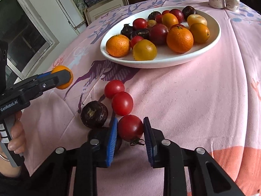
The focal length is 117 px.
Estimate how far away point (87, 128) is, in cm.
16.5
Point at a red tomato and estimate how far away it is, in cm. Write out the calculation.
Location: (130, 127)
Opposite edges: (129, 114), (130, 143)
Size in the image = sqrt((130 - 129)^2 + (143 - 114)^2) = 29 px
Actual size ≈ 3.0 cm
Distance = focal length * actual size / size in the image = 117 * 3.0 / 29 = 12.1 cm
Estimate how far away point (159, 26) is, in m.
0.179
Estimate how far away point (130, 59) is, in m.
0.202
